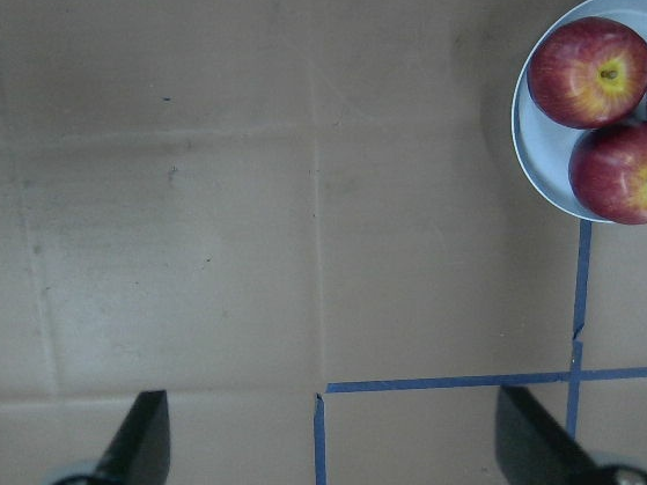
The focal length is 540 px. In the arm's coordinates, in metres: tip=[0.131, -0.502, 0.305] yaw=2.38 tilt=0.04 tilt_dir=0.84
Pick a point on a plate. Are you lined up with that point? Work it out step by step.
Plate: pixel (543, 142)
Spot straight below the gripper: (305, 225)
Error right in the image ≈ 0.195 m
Error up in the image ≈ 0.065 m
Image right, in the arm's axes = (cos(yaw), sin(yaw)) = (cos(2.38), sin(2.38)) = (-0.724, 0.690)
Image up, in the arm's axes = (-sin(yaw), cos(yaw)) = (-0.690, -0.724)
Move = error right × image right + error up × image up = 0.195 × (-0.724, 0.690) + 0.065 × (-0.690, -0.724) = (-0.186, 0.087) m
New position = tip + move = (0.131, -0.502) + (-0.186, 0.087) = (-0.055, -0.415) m
Length of the move = √((-0.186)² + 0.087²) = 0.205 m
Lined up (within 0.02 m)? 0.205 ≥ 0.02, so no
